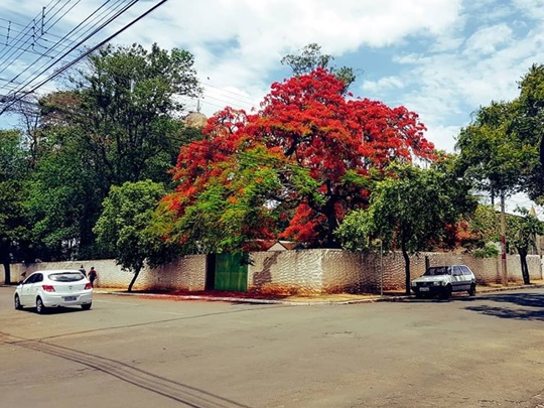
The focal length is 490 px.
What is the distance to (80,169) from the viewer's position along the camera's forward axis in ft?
139

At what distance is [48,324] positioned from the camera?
48.4ft

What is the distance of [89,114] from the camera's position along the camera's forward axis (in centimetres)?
4089

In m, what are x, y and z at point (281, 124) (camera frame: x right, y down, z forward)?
(0.49, -4.02, 24.60)

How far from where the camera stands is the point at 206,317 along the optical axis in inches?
619

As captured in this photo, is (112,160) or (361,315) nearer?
(361,315)

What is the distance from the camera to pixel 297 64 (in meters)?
43.8

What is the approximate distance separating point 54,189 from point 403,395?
40.5m

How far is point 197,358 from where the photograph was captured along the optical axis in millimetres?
8943

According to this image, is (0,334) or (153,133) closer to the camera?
(0,334)

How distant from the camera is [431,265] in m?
32.5

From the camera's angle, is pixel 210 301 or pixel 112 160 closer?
pixel 210 301

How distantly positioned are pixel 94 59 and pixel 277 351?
119ft

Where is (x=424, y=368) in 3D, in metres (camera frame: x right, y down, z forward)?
(2.45, 2.63, 7.85)

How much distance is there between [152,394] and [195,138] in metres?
36.3

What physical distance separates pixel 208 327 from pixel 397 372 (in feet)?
22.0

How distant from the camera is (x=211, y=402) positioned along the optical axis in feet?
19.8

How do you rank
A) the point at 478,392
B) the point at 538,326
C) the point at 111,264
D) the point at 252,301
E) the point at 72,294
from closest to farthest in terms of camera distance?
the point at 478,392 → the point at 538,326 → the point at 72,294 → the point at 252,301 → the point at 111,264

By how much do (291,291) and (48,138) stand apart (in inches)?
1267

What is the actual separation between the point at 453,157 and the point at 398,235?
17.4 feet

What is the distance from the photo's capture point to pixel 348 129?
24.7 metres

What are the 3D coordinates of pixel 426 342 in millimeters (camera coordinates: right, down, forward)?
(3258, 2905, 10292)

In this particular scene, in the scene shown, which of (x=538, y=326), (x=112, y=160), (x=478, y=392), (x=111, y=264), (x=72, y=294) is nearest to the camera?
(x=478, y=392)
